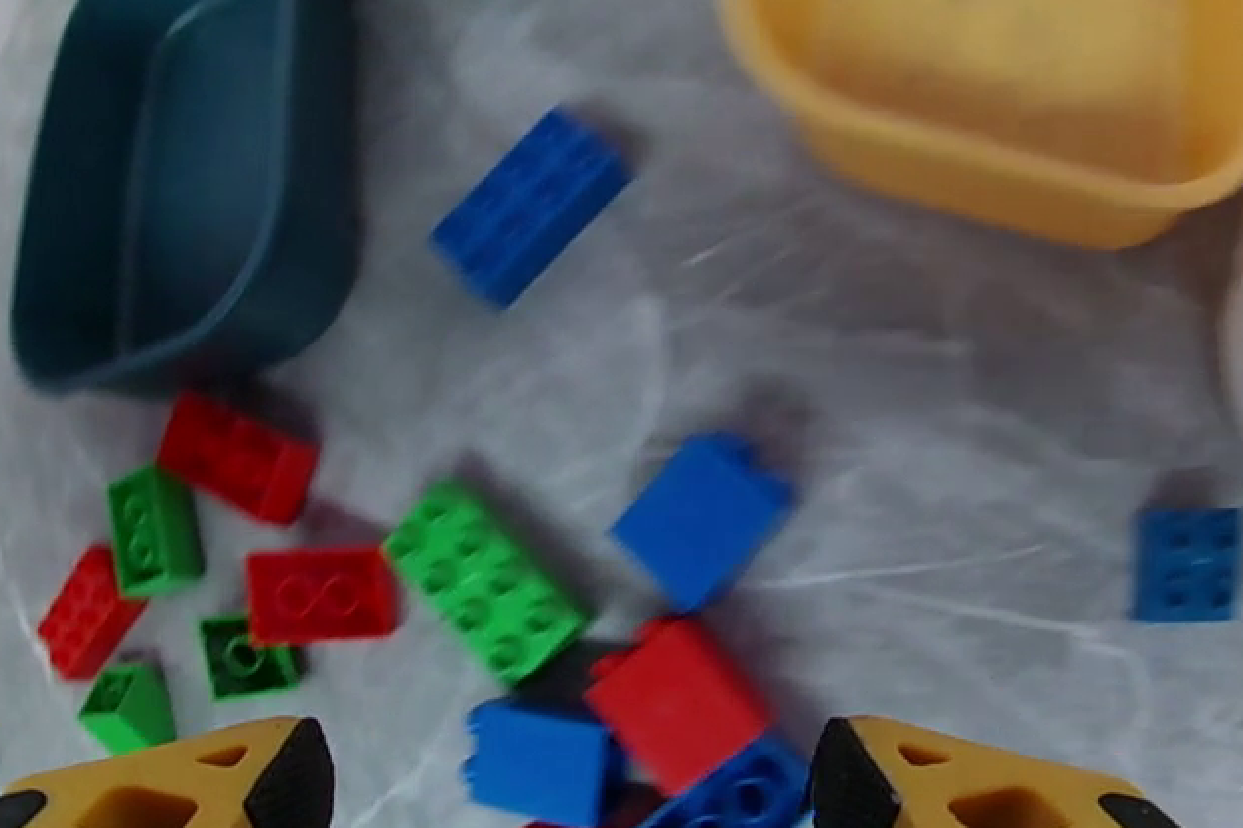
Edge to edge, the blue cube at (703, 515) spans 4.1 centimetres.
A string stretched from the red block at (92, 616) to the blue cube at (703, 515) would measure 26.2 centimetres.
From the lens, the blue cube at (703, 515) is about 21.4 centimetres away.
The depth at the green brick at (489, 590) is 24.0 centimetres.
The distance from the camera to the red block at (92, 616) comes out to 30.0 centimetres.
